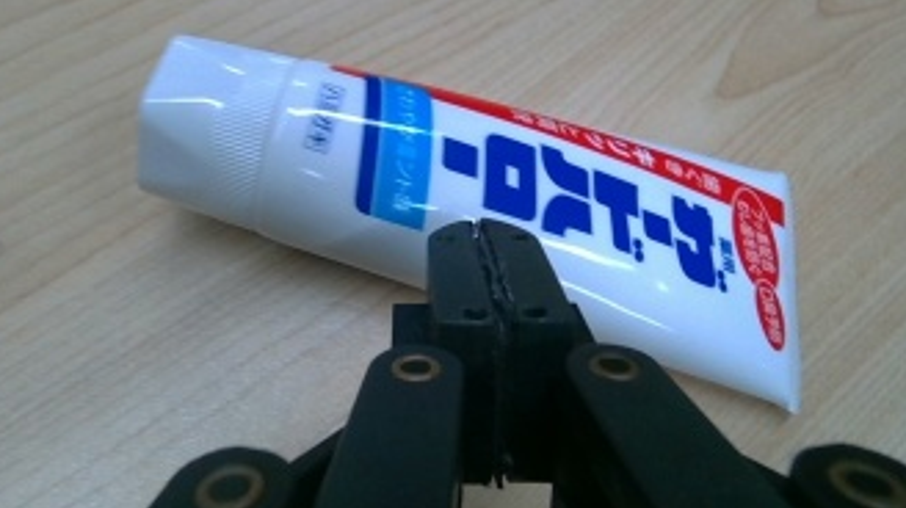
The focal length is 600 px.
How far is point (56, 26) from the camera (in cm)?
16.4
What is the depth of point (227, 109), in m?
0.114
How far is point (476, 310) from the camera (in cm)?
7.9
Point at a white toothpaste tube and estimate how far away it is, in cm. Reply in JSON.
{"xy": [330, 155], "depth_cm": 11.6}
